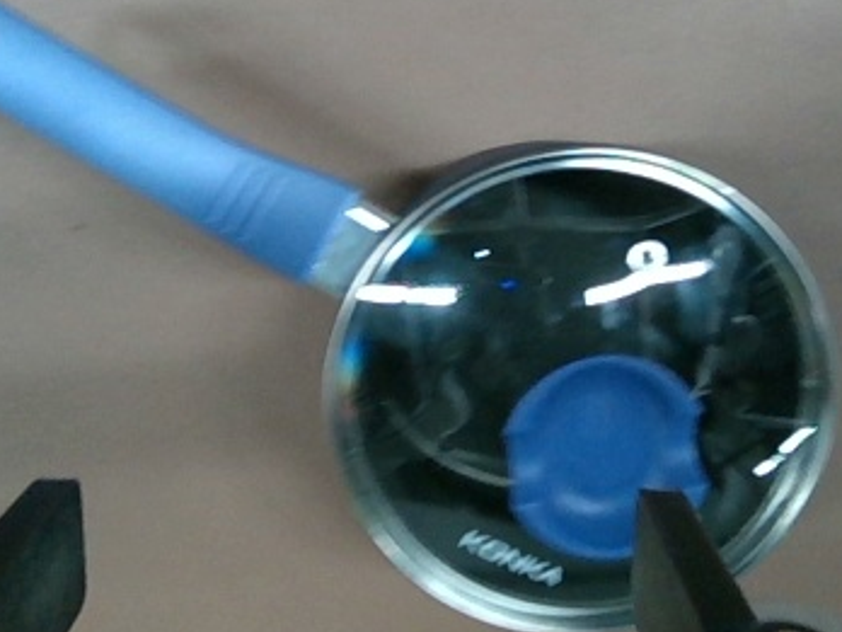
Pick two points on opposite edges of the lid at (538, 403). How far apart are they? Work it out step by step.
Physical span ≈ 16.9 cm
Edge pixels: (354, 494), (806, 272)
Span in the image = √((806 − 354)² + (494 − 272)²) = 504 px
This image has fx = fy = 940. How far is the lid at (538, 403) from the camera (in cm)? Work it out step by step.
Distance = focal length × physical span / span in the image = 940 × 16.9 / 504 = 31.5 cm
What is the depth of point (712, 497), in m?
0.319
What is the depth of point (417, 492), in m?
0.320
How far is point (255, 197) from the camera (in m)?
0.305
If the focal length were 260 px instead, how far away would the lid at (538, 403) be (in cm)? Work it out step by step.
Distance = focal length × physical span / span in the image = 260 × 16.9 / 504 = 8.7 cm
